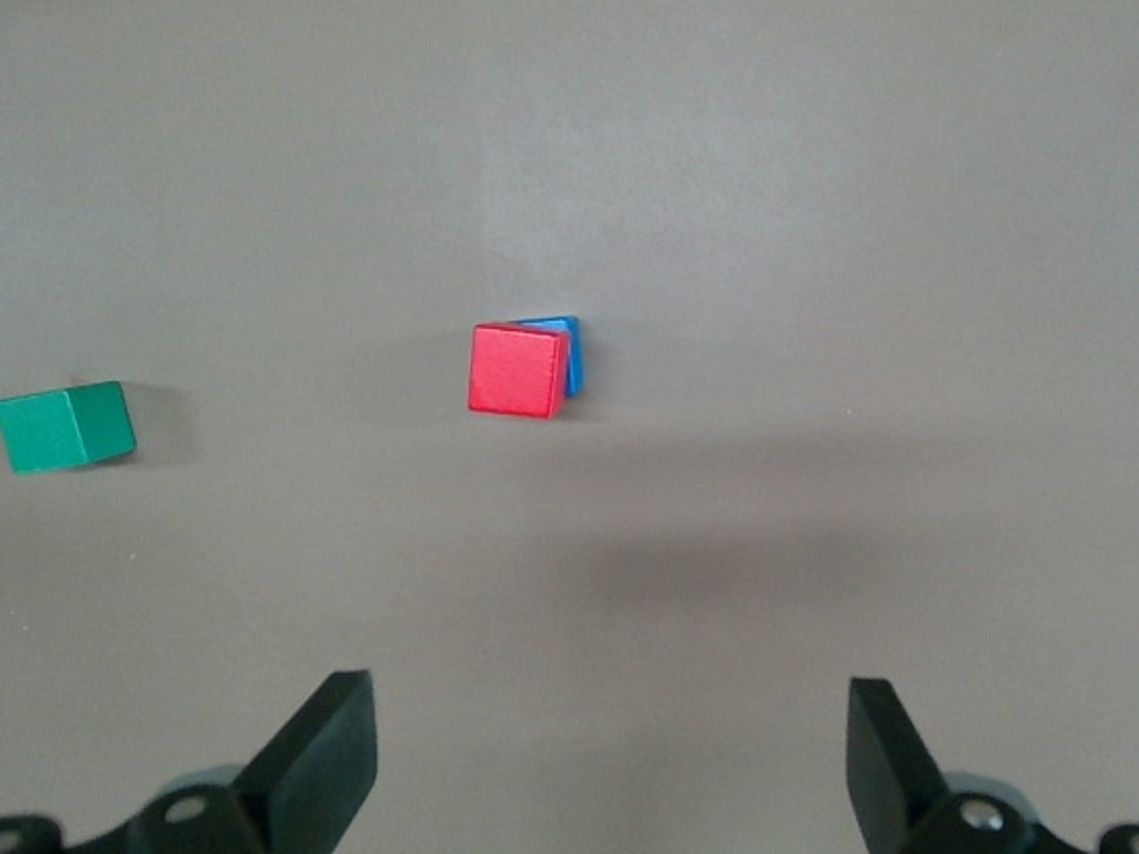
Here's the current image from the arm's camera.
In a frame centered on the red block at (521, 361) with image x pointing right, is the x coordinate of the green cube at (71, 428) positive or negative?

negative

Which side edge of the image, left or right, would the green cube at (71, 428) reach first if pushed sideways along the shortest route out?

left

